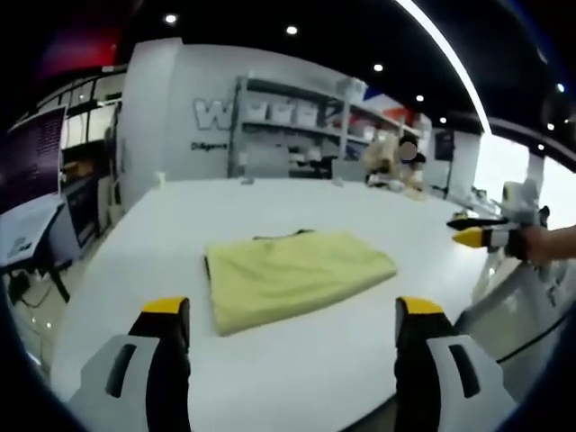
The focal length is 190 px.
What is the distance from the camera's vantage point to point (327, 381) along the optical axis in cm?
9.8

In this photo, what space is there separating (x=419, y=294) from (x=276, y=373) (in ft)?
0.579

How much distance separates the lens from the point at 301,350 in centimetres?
11.2

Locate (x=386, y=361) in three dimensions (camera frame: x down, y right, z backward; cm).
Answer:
(12.3, 8.0, -11.4)

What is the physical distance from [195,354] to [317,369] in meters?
0.084

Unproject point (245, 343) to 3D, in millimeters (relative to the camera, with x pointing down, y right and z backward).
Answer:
(84, -32, -106)

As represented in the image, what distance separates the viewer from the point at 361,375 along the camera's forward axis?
10.4 centimetres

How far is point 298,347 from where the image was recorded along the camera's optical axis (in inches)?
4.45

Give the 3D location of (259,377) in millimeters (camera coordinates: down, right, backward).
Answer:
(104, -22, -91)

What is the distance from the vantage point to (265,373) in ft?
0.308

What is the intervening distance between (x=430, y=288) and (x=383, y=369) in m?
0.130

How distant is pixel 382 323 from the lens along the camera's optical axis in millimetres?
141

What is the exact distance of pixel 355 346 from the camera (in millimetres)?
121

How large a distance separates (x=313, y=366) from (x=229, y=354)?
0.193ft

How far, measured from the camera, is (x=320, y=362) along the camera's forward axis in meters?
0.108

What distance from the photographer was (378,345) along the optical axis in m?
0.125

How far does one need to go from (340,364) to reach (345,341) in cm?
2.0
